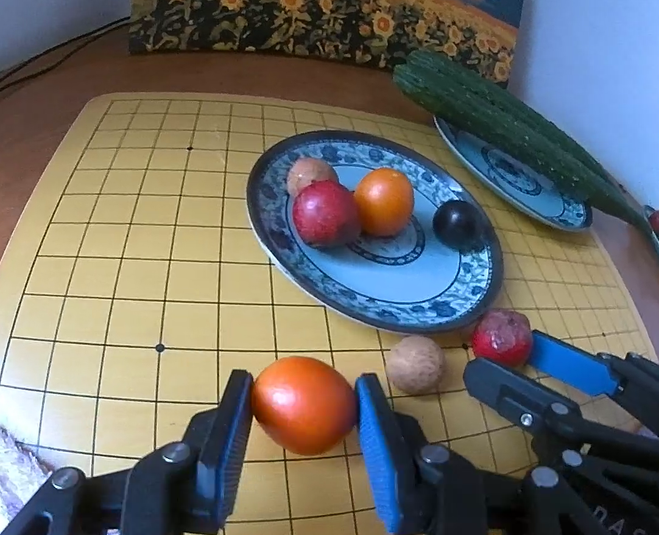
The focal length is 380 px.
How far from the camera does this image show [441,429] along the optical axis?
0.14 metres

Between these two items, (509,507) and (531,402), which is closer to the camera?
(509,507)

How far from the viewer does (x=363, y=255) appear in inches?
7.40

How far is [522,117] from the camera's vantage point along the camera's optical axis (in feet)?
0.98

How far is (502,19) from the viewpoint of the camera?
0.39m

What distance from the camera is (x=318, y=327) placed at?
0.16 m

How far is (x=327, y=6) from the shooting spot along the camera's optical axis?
33.3cm

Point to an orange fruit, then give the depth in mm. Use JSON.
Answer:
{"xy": [303, 404], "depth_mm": 102}

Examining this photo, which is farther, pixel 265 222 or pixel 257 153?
pixel 257 153

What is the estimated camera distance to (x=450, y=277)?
7.70 inches

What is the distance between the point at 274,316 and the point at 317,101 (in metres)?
0.21

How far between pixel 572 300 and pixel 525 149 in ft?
0.42

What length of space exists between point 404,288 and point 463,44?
39.9 centimetres

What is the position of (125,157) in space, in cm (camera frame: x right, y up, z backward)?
(-12.2, 6.8, -19.5)

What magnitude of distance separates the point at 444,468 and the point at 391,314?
0.319ft

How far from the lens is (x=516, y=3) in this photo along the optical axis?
0.38 metres

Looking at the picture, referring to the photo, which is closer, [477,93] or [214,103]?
[214,103]

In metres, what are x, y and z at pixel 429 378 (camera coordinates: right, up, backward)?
(0.039, -0.043, -0.137)
